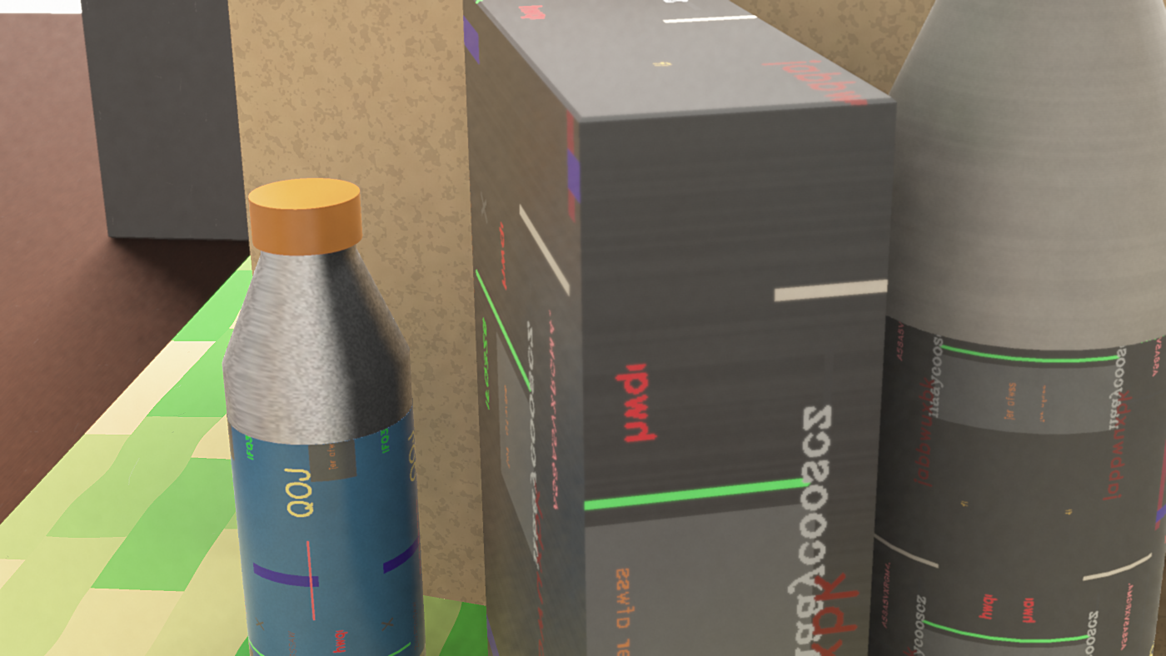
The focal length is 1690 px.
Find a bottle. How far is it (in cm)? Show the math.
Position in the image: (322, 438)
Edges: (227, 425), (412, 414)
Size in pixels = sqrt((412 - 227)^2 + (425 - 414)^2) = 185 px
Real size: about 5.1 cm
Depth = focal length * real size / size in pixels = 1690 * 5.1 / 185 = 46.6 cm
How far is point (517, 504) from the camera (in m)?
0.430
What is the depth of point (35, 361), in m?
2.540
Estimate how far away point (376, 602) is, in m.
0.481
